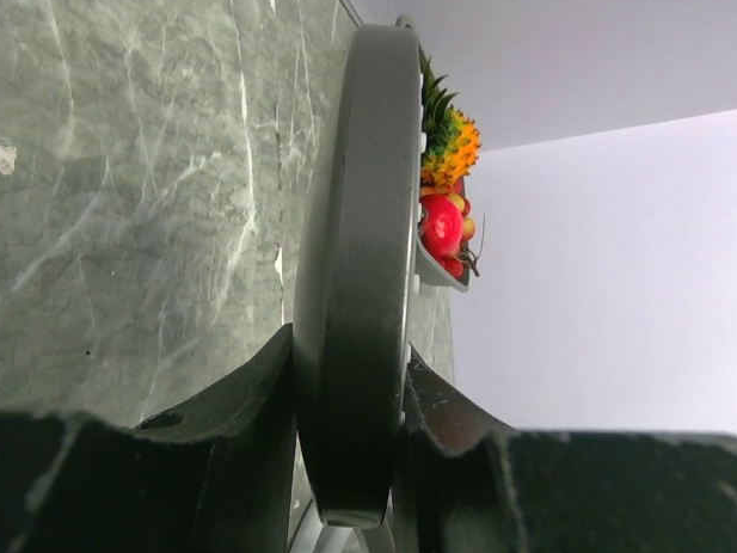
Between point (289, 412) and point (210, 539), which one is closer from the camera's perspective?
point (210, 539)

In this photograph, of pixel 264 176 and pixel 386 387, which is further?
pixel 264 176

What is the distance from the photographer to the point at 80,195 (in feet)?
0.60

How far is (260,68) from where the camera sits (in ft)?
1.05

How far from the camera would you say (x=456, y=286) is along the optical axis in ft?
1.99

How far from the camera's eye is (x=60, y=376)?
0.17 m

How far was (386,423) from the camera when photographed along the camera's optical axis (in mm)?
69

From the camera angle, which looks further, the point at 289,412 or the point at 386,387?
the point at 289,412

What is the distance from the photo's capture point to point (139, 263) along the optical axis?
0.681 feet

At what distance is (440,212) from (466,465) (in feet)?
1.77

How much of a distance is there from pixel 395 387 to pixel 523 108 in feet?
2.67

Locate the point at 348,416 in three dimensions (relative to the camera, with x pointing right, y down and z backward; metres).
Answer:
(-0.003, 0.020, -0.068)

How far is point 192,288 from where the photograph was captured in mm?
238

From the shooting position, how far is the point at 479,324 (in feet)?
2.95

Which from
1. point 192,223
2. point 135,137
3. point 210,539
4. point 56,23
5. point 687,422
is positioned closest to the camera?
point 210,539

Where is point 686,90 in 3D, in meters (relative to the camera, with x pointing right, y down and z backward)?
(0.499, -0.292, -0.732)

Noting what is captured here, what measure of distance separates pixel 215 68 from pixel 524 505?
296 mm

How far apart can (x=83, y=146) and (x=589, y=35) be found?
624 millimetres

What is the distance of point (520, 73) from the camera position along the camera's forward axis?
2.224ft

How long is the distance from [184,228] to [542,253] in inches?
30.02

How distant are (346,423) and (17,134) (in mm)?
169

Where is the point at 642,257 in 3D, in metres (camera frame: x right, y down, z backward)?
(0.479, -0.033, -0.816)

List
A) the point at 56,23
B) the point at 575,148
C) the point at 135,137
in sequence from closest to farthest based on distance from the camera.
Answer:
the point at 56,23, the point at 135,137, the point at 575,148
